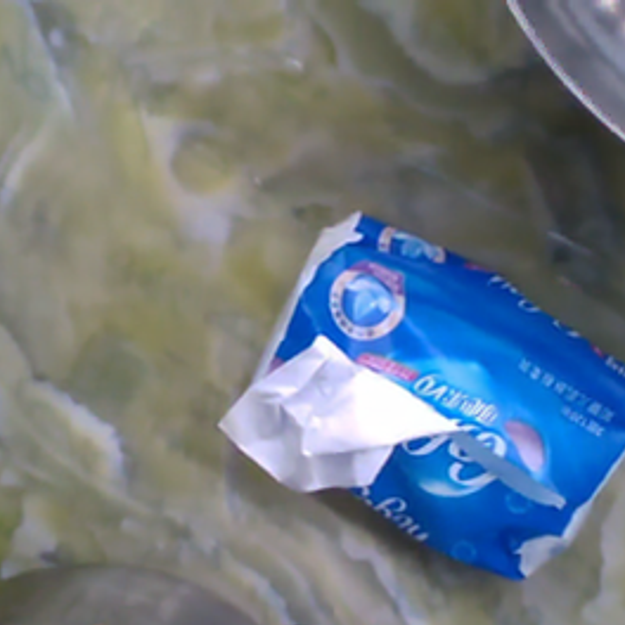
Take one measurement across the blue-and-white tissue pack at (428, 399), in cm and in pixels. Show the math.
True size ≈ 14.2 cm
Edge pixels: (280, 320), (598, 490)
Size in pixels = √((598 − 280)² + (490 − 320)²) = 361 px
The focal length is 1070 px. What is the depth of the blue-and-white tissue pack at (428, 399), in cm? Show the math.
Distance from the camera = focal length × true size ÷ size in pixels = 1070 × 14.2 ÷ 361 = 42.1 cm
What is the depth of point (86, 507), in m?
0.498
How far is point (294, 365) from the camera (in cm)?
42.3
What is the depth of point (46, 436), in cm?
49.2
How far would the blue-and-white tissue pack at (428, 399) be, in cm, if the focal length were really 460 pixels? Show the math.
Distance from the camera = focal length × true size ÷ size in pixels = 460 × 14.2 ÷ 361 = 18.1 cm
